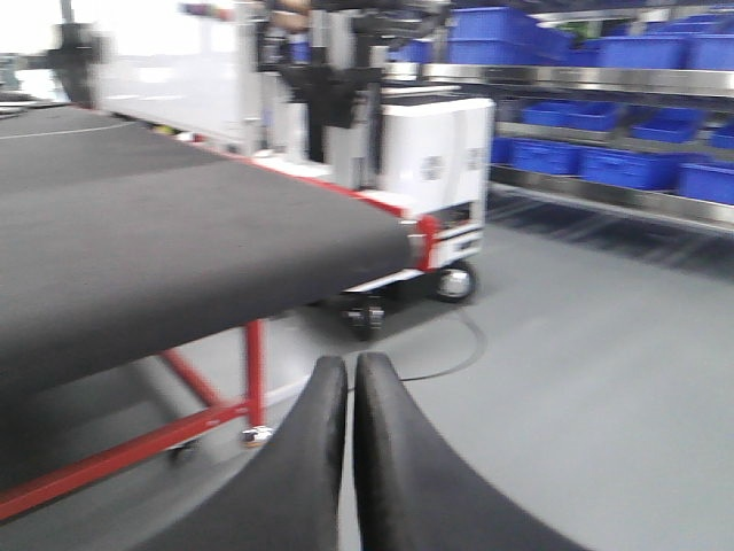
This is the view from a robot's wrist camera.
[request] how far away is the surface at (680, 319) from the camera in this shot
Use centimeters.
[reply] Approximately 225.4 cm.
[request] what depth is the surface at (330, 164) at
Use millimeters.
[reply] The camera is 2170 mm from the surface at (330, 164).
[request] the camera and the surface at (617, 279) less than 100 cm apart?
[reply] No
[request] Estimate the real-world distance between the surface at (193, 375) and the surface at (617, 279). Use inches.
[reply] Approximately 77.0 in.
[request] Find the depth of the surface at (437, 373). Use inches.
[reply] About 73.9 in from the camera.
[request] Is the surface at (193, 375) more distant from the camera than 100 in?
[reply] No
